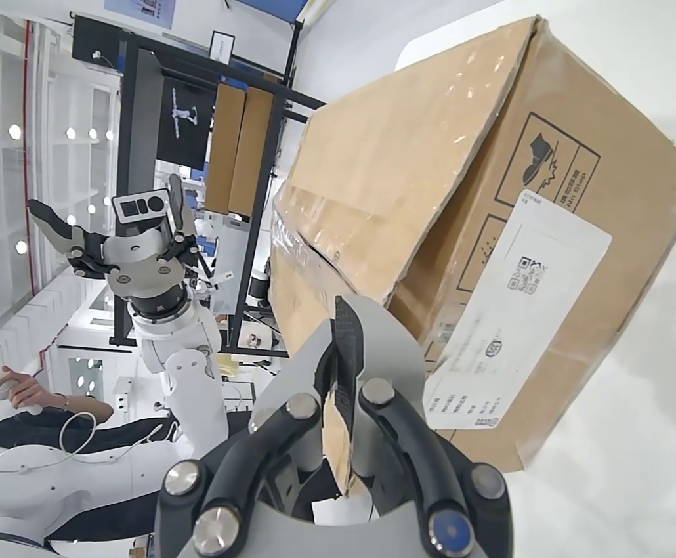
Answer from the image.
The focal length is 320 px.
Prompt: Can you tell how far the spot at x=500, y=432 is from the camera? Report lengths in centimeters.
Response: 19.5 cm.

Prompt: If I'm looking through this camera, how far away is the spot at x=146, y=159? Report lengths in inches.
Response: About 34.8 in from the camera.

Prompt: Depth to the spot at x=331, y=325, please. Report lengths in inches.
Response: Close to 4.4 in.

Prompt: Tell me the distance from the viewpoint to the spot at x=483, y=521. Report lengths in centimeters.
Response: Looks like 5.6 cm.

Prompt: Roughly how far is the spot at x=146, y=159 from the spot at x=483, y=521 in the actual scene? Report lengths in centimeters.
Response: Straight line: 106.3 cm.

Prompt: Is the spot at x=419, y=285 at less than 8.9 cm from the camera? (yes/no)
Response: No

